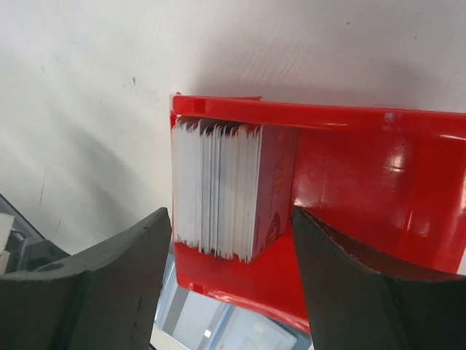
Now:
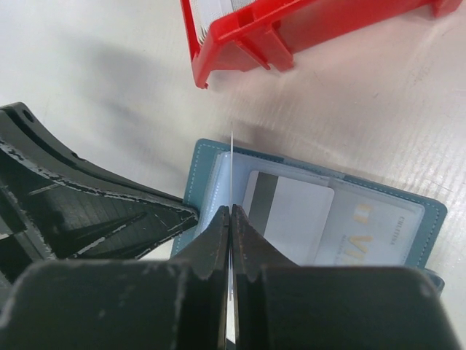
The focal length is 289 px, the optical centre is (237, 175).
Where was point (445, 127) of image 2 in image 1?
hidden
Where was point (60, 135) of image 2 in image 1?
[61, 195]
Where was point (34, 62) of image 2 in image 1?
[37, 130]
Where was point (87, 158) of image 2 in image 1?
[83, 221]
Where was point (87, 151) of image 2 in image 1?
[83, 215]
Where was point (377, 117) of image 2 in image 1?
hidden
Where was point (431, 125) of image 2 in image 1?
hidden
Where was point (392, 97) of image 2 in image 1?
hidden
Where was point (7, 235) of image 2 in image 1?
out of view
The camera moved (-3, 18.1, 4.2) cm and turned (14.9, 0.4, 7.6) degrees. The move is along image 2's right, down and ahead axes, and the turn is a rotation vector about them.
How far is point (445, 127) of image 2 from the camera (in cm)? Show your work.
In image 1: hidden, so can't triangulate
Depth by eye ≈ 16.7 cm
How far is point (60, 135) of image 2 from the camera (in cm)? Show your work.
In image 1: (61, 195)
Lens distortion: small
Without the rotation = (61, 195) rotated by (-14.9, -0.4, -7.6) degrees = (56, 299)
Parallax in y = 299 - 135 = 164 px
Pixels from centre = 299 - 175 = 124 px
Depth = (focal length * move down - pixels from centre * move ahead) / parallax = (289 * 18.1 - 124 * 4.2) / 164 = (5230.9 - 520.8) / 164 = 4710.1 / 164 = 28.7 cm
